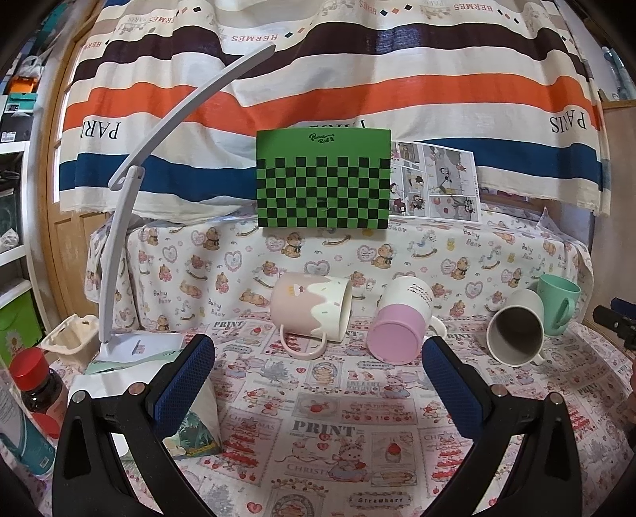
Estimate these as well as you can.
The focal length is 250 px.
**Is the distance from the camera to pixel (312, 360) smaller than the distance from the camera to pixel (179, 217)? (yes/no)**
Yes

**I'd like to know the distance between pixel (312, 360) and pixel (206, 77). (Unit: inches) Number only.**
17.3

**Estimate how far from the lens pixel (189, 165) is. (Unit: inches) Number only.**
13.2

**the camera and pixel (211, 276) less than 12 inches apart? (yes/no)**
No

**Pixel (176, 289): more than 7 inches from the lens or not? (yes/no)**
Yes

